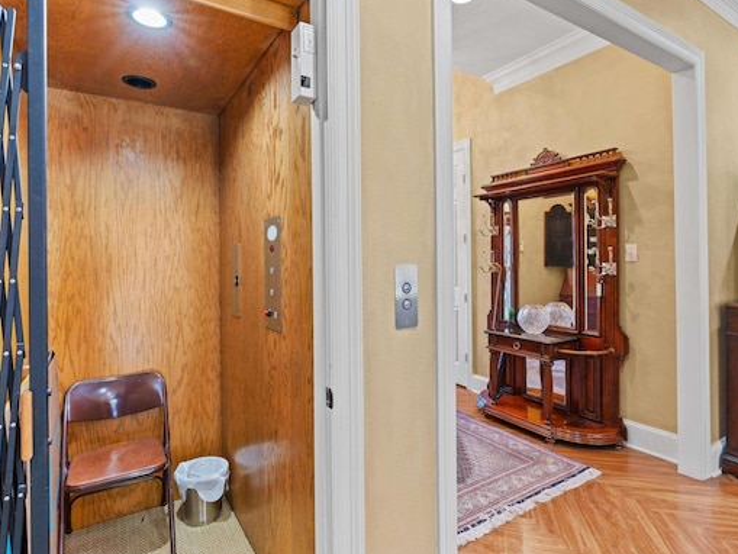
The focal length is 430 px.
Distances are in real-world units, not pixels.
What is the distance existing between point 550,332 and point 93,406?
9.74ft

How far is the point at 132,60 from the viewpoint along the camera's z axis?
1.72 m

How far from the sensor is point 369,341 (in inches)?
47.2

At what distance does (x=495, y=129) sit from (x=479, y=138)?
0.64 feet

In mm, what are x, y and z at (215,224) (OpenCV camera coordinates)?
(-869, -299, 2405)

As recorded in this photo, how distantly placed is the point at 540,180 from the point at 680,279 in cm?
115

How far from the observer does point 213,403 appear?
2412 mm

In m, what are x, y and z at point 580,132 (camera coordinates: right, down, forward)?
(1.59, -1.09, 3.25)

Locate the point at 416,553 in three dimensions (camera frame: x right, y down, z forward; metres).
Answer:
(0.14, 0.82, 1.28)

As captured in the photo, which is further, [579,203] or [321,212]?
[579,203]

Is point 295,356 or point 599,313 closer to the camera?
point 295,356

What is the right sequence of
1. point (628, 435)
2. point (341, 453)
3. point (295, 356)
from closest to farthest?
point (341, 453)
point (295, 356)
point (628, 435)

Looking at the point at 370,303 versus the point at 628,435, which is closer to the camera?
the point at 370,303

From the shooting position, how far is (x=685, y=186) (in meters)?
2.55

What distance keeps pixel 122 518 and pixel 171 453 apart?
1.21ft

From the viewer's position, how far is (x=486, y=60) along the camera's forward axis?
11.4ft

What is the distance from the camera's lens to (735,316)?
2.61 meters

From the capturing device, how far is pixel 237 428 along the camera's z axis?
214 centimetres

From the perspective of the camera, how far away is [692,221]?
8.27ft

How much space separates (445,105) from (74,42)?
1.40 meters

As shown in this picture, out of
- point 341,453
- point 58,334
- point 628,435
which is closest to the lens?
point 341,453

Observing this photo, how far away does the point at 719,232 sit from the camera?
2.65 meters

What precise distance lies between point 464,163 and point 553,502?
9.75 ft
